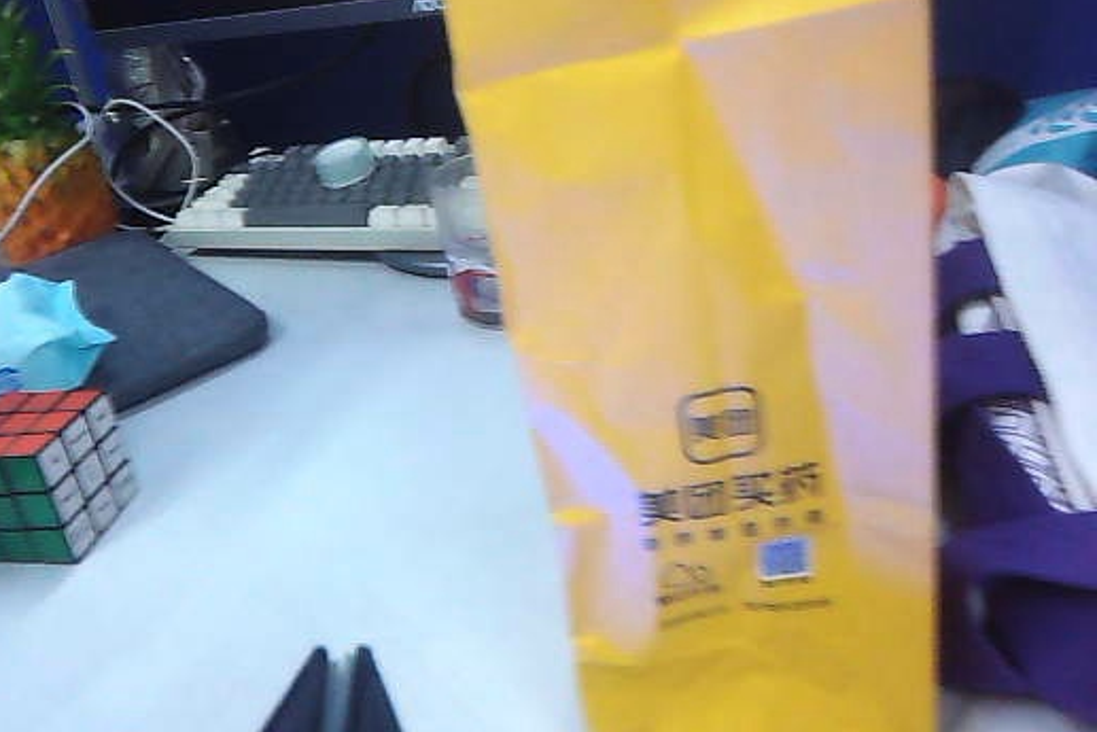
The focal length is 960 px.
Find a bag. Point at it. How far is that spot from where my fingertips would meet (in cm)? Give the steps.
Where the fingertips would meet: at (339, 665), depth ≈ 9.6 cm
Bag: at (716, 251), depth ≈ 21.7 cm
Ahead = object depth - fingertip depth = 21.7 - 9.6 = 12.1 cm
Right of the fingertips ≈ 7.3 cm
Down from the fingertips ≈ -4.6 cm
Straight-line distance = √(ahead² + right² + down²) = √(12.1² + 7.3² + (-4.6)²) = 14.9 cm
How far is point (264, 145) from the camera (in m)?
0.919
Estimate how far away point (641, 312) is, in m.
0.226
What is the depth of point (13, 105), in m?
0.767
